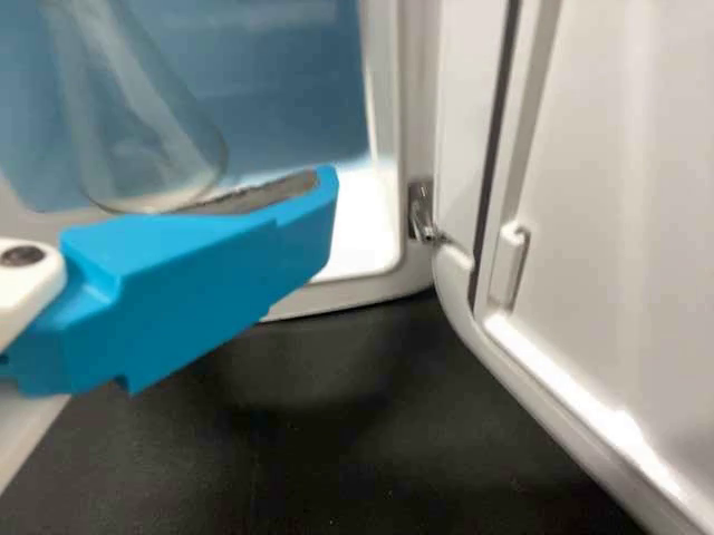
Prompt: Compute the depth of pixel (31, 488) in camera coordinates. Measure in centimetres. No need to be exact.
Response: 22

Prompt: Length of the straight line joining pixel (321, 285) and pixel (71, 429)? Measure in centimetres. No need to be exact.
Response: 14

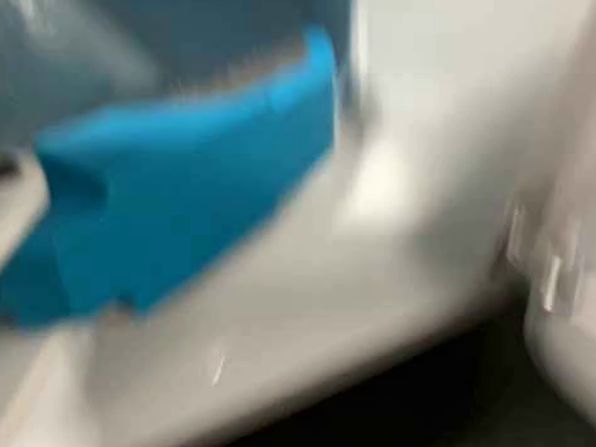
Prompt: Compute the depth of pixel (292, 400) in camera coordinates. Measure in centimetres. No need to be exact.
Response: 20

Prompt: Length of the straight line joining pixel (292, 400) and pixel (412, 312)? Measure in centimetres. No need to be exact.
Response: 6

